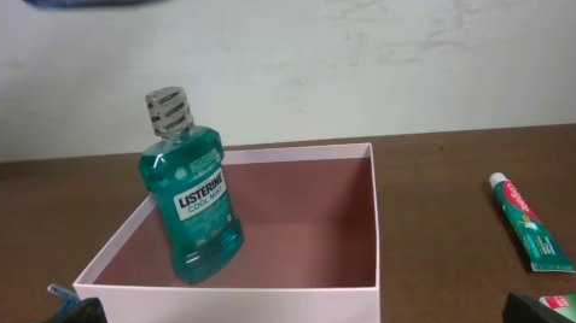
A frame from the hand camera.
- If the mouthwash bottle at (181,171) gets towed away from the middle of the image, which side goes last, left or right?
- Right
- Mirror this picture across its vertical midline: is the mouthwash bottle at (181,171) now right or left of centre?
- Right
